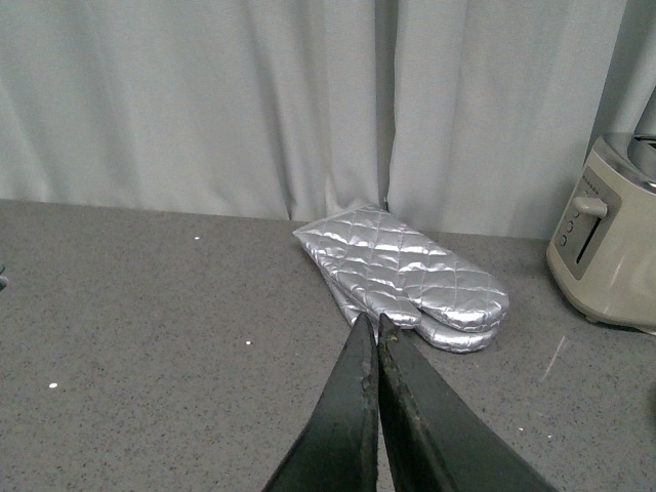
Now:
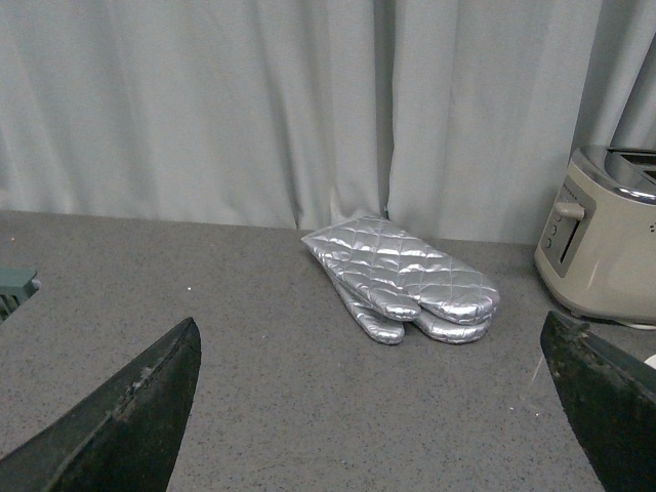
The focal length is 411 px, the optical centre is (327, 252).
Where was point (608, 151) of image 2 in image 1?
[634, 139]
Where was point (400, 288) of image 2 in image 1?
[399, 289]
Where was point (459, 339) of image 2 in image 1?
[464, 348]
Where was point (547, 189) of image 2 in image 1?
[562, 180]
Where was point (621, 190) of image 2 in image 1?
[651, 184]
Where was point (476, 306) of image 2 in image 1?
[483, 313]
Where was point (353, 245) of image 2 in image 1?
[349, 240]
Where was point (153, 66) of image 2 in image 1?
[128, 39]
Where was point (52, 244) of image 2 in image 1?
[25, 236]
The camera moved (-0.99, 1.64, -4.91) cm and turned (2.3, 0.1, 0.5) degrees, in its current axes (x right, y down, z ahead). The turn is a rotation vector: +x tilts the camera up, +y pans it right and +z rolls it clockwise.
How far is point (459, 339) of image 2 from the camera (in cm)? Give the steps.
Match in image 1: (464, 348)
Lens distortion: small
Without the rotation = (464, 348) rotated by (-2.3, -0.1, -0.5) degrees = (466, 364)
Shift in y = 364 − 339 = 25 px
Pixels from centre = 364 − 252 = 112 px
Depth = (focal length × move down − pixels from centre × move ahead) ÷ shift = (411 × 1.64 − 112 × (-4.91)) ÷ 25 = (674.04 − (-549.92)) ÷ 25 = 1223.96 ÷ 25 = 49.0 cm
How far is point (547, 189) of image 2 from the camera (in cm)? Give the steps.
Match in image 1: (562, 180)
Lens distortion: small
Without the rotation = (562, 180) rotated by (-2.3, -0.1, -0.5) degrees = (559, 195)
Shift in x = 559 − 547 = 12 px
Pixels from centre = 559 − 327 = 232 px
Depth = (focal length × move right − pixels from centre × move ahead) ÷ shift = (411 × (-0.99) − 232 × (-4.91)) ÷ 12 = (-406.89 − (-1139.12)) ÷ 12 = 732.23 ÷ 12 = 61.0 cm
